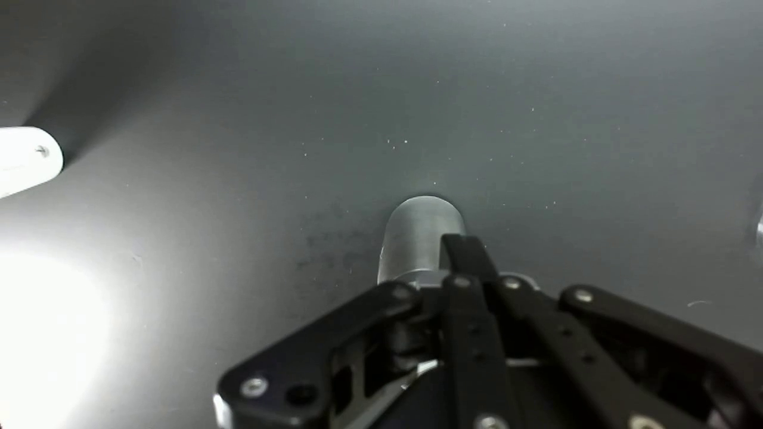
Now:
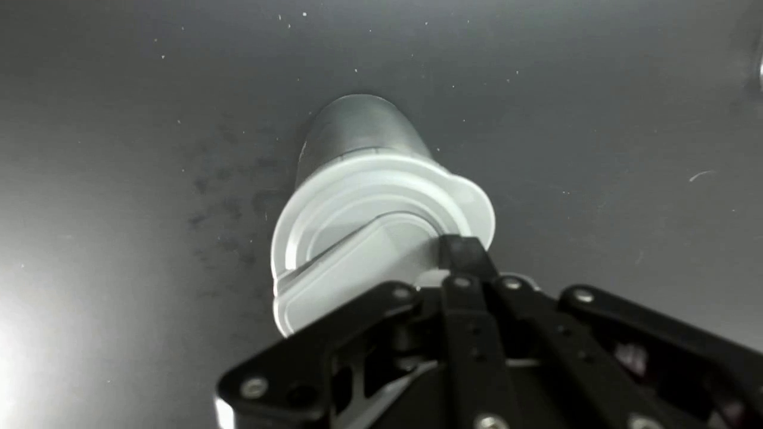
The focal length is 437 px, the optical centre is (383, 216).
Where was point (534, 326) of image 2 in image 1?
on the gripper
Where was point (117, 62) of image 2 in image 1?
[274, 154]
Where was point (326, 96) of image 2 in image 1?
[409, 196]
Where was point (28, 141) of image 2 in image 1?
[206, 194]
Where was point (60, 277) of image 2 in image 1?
[202, 285]
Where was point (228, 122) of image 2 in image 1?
[338, 203]
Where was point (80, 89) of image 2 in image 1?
[247, 167]
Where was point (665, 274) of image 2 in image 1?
hidden
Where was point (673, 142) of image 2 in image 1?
[676, 271]
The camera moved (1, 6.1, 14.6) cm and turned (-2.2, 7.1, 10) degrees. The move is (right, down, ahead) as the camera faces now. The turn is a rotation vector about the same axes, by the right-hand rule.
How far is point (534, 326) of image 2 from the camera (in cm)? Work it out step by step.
Same point in image 1: it moves with the camera, so can't triangulate
Depth ≈ 10.1 cm
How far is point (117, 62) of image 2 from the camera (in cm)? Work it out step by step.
Same point in image 1: (274, 154)
Lens distortion: small
Without the rotation = (274, 154) rotated by (2.2, -7.1, -10) degrees = (203, 160)
Parallax in y = 160 - 62 = 98 px
Pixels from centre = 160 - 216 = -56 px
Depth = (focal length * move down - pixels from centre * move ahead) / parallax = (437 * 6.1 - (-56) * 14.6) / 98 = (2665.7 - (-817.6)) / 98 = 3483.3 / 98 = 35.5 cm
